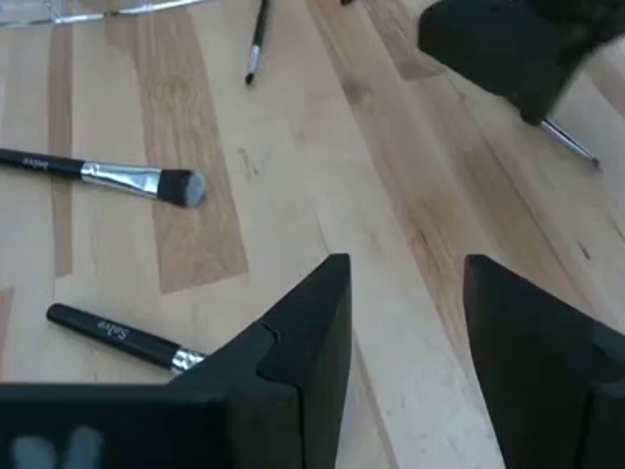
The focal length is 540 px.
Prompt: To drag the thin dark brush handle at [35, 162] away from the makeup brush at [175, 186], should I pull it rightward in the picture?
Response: no

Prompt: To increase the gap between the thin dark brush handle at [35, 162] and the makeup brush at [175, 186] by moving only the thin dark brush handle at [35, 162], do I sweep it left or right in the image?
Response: left

